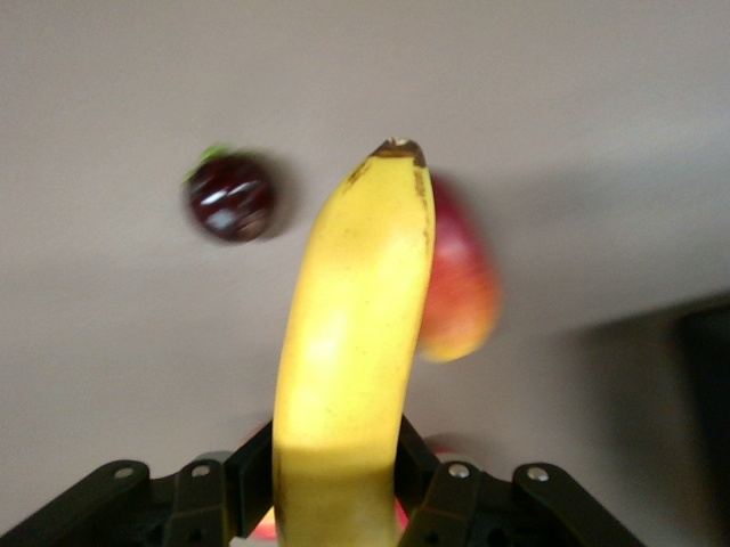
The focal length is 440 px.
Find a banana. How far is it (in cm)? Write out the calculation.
Pixel: (358, 301)
Edge pixels: (285, 335), (413, 351)
Apparent span = sqrt((413 - 285)^2 + (351 - 335)^2) = 129 px
Actual span: about 3.5 cm
Depth = focal length * actual span / apparent span = 440 * 3.5 / 129 = 11.9 cm
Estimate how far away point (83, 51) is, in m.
0.317
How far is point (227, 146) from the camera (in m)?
0.315
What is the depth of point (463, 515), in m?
0.090
